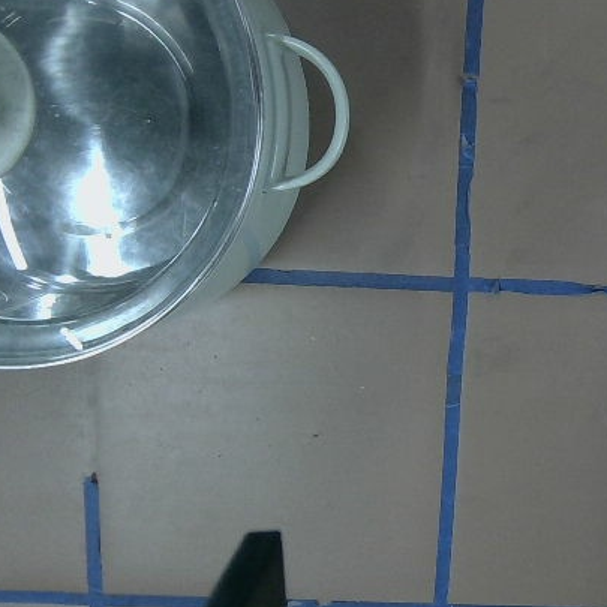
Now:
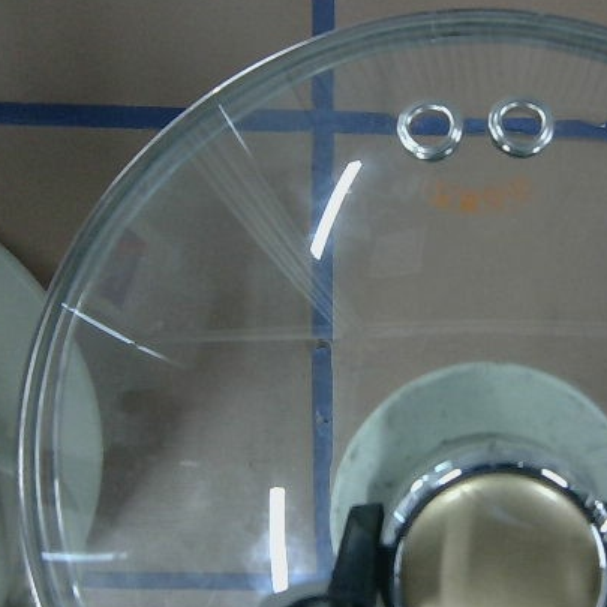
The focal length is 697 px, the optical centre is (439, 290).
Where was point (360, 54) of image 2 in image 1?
out of view
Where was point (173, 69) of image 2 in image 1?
out of view
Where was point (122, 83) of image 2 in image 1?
out of view
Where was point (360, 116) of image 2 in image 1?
out of view
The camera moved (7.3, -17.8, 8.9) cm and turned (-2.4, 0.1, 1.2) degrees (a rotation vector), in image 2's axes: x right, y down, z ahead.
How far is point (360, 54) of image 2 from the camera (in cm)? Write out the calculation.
Same point in image 1: out of view, so can't triangulate
Estimated depth: about 18.1 cm
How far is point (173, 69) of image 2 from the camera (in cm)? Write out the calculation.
Same point in image 1: out of view, so can't triangulate
Estimated depth: about 31.2 cm
